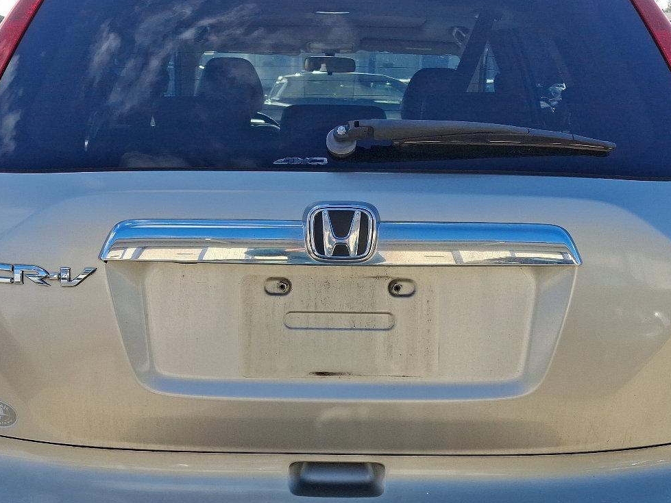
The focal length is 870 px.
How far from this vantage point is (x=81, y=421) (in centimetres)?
171

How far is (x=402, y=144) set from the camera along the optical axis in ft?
5.72

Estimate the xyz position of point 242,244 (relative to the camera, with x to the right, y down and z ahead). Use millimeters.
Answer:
(-174, -13, 1636)

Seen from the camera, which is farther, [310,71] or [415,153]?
[310,71]

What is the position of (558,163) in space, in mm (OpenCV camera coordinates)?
(450, -176, 1768)

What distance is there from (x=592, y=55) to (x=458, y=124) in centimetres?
44

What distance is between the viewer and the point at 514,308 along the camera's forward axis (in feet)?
5.51

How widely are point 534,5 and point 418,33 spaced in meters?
0.41

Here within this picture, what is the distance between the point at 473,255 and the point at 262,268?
0.40 m

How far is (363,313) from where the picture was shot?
5.48ft

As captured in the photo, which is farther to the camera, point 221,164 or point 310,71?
point 310,71

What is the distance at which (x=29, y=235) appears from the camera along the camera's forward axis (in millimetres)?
1690

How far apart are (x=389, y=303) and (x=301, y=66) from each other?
0.79 metres

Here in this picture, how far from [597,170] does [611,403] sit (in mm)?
470

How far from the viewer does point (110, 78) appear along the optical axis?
6.23 feet

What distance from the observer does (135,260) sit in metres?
1.65

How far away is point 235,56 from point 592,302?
1.00m

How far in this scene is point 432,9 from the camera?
2199 millimetres

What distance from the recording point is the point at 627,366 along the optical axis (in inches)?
67.3

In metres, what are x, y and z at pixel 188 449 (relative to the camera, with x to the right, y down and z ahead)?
(-0.29, 0.39, 1.70)
